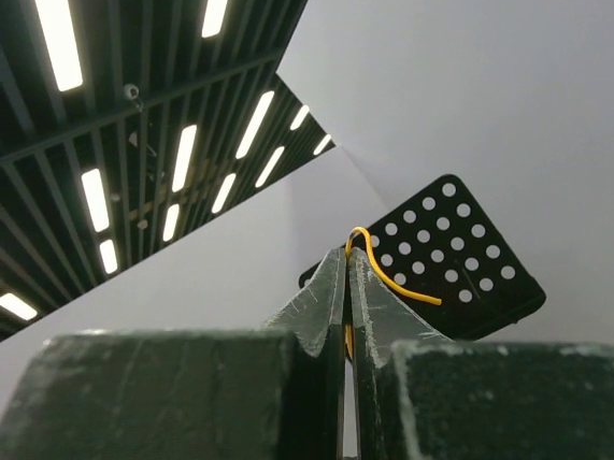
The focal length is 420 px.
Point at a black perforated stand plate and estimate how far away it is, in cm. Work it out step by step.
Pixel: (438, 244)
Opposite edges: (404, 203), (497, 329)
Span in the image = sqrt((497 - 404)^2 + (329 - 203)^2) = 157 px
Actual span: about 27.1 cm
Depth = focal length * actual span / span in the image = 420 * 27.1 / 157 = 72.5 cm
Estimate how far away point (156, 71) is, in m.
2.765
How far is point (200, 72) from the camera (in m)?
3.048
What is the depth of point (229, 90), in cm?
370.2
